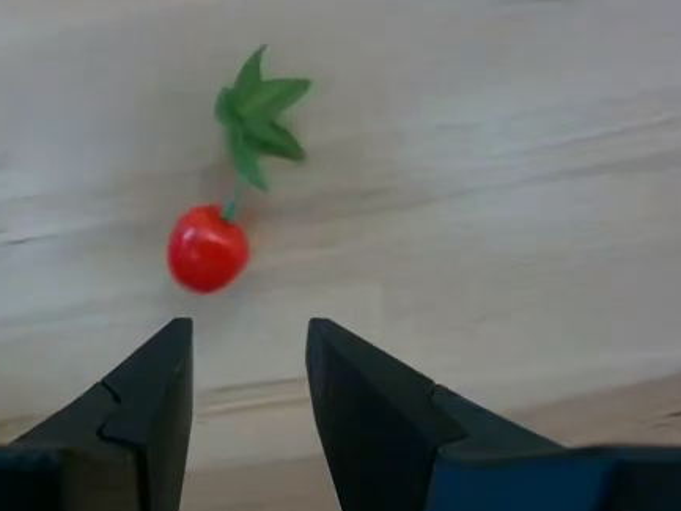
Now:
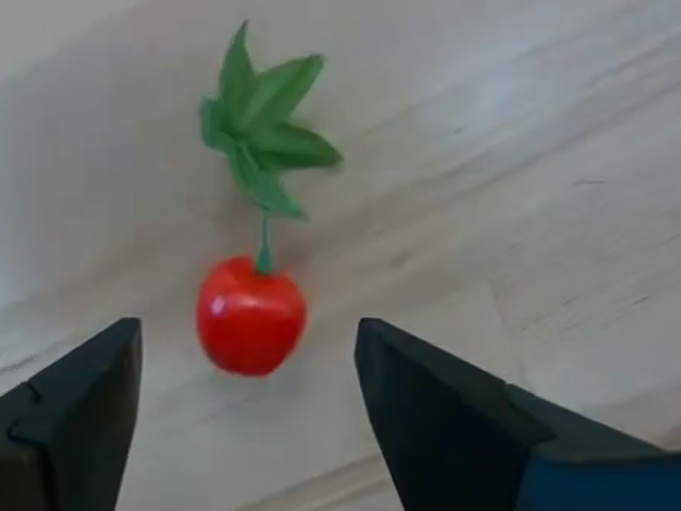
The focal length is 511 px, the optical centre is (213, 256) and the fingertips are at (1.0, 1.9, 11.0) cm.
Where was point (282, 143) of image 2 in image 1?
[267, 135]
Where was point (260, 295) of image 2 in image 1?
[221, 236]
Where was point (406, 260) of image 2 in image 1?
[327, 245]
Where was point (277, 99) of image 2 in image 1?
[271, 103]
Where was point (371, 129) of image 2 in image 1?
[333, 142]
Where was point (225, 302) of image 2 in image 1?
[195, 234]
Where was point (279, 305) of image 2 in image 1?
[232, 247]
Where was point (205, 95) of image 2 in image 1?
[225, 85]
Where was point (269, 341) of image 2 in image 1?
[218, 271]
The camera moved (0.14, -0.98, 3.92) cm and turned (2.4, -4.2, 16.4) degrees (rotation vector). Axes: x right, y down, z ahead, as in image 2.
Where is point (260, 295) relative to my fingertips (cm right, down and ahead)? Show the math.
In image 1: (221, 236)
Lens distortion: small
With the camera's turn undone = (221, 236) rotated by (-2.4, 4.2, -16.4) degrees = (255, 250)
Shift in y = 250 − 295 = -45 px
Pixels from centre = 250 − 256 = -6 px
Depth = (focal length × move down − pixels from centre × move ahead) ÷ shift = (511 × (-0.98) − (-6) × 3.92) ÷ (-45) = (-500.78 − (-23.52)) ÷ (-45) = -477.26 ÷ (-45) = 10.6 cm
Right of the camera = (x − centre x) × depth ÷ focal length = (260 − 213) × 10.6 ÷ 511 = 1.0 cm
Down from the camera = (y − centre y) × depth ÷ focal length = (295 − 256) × 10.6 ÷ 511 = 0.8 cm
From the fingertips = (right, down, depth) − fingertips = (1.0, 0.8, 10.6) − (1.0, 1.9, 11.0) = (0.0, -1.1, -0.4) cm
Between the fingers? maybe
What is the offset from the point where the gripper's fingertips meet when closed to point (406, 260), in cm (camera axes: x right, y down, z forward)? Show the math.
In image 1: (327, 245)
Lens distortion: small
With the camera's turn undone = (327, 245) rotated by (-2.4, 4.2, -16.4) degrees = (361, 228)
Shift in x = 361 − 406 = -45 px
Pixels from centre = 361 − 213 = 148 px
Depth = (focal length × move right − pixels from centre × move ahead) ÷ shift = (511 × 0.14 − 148 × 3.92) ÷ (-45) = (71.54 − 580.16) ÷ (-45) = -508.62 ÷ (-45) = 11.3 cm
Right of the camera = (x − centre x) × depth ÷ focal length = (406 − 213) × 11.3 ÷ 511 = 4.3 cm
Down from the camera = (y − centre y) × depth ÷ focal length = (260 − 256) × 11.3 ÷ 511 = 0.1 cm
From the fingertips = (right, down, depth) − fingertips = (4.3, 0.1, 11.3) − (1.0, 1.9, 11.0) = (3.3, -1.8, 0.3) cm
Between the fingers? maybe
